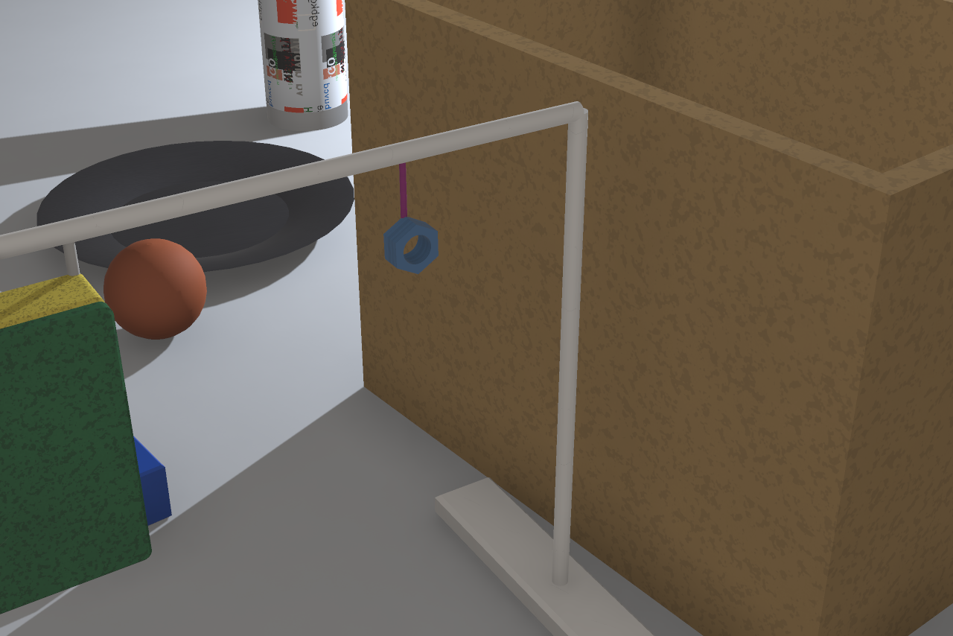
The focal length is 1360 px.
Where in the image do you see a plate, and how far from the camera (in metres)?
(208, 229), 0.889 metres

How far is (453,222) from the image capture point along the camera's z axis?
2.019 ft

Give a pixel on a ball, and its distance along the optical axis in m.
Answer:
(155, 289), 0.741 m

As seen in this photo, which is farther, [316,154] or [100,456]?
[316,154]

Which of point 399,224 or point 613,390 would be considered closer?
point 399,224

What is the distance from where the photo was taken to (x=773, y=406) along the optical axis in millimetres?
491

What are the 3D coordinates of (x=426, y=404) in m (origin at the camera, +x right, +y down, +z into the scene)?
(-0.025, 0.043, 0.686)

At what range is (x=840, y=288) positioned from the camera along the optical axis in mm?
449

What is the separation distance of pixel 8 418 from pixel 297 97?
0.684 metres

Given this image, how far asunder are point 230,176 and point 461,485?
389 millimetres

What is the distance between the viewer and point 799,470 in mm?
491

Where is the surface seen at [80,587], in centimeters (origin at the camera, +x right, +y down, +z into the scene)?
(-17.2, 11.7, 59.3)

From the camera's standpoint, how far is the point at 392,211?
65.3 cm

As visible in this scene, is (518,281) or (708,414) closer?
(708,414)

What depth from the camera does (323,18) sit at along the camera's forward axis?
1.010 metres

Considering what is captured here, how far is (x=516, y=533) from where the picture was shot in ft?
1.988

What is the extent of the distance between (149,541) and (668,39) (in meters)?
0.434

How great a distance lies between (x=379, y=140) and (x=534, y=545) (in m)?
0.202

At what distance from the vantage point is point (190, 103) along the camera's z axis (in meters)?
1.098
